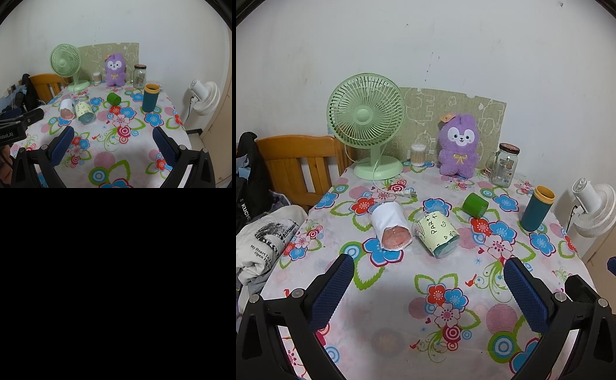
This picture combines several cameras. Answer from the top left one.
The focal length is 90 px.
Prompt: The white-sleeved cup at pixel column 67, row 108 — depth, in inches? Leave out the unit.
Response: 12.9

Prompt: Taking 8 inches as the threshold, is the small green cup at pixel column 114, row 99 beyond it from the camera?
Response: yes

Prompt: closer to camera: point column 167, row 149 or the pale yellow-sleeved cup at pixel column 85, row 113?
Response: point column 167, row 149

